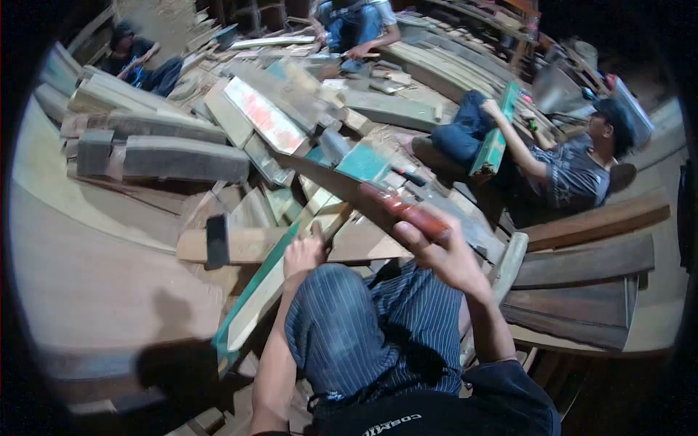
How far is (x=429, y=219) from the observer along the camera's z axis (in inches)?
9.94

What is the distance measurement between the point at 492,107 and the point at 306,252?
2.931 ft

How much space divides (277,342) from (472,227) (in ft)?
2.569

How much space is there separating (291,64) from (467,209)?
1.131 meters

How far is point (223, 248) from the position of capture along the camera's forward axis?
64.5 cm

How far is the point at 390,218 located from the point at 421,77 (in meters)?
1.290

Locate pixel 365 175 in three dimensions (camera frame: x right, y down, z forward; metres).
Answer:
(0.028, -0.097, 0.529)

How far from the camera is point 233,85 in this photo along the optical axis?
872mm

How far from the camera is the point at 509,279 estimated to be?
0.558 m

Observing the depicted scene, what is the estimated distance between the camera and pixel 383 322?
1.828 feet

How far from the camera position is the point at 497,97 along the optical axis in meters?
1.020

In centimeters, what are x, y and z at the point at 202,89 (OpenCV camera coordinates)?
(-100.7, -84.3, 104.9)

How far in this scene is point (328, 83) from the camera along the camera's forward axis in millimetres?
1030

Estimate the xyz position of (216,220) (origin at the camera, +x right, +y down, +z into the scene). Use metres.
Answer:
(-0.453, 0.015, 0.638)

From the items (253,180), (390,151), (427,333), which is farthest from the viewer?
(390,151)

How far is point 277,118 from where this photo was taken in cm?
67.5

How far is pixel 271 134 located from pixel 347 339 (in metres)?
0.648

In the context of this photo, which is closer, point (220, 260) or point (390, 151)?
point (220, 260)

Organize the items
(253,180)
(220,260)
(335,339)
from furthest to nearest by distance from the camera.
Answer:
(253,180) → (220,260) → (335,339)

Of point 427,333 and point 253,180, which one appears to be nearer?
point 427,333

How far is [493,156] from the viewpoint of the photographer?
2.100ft

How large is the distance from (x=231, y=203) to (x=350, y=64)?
1.018 meters
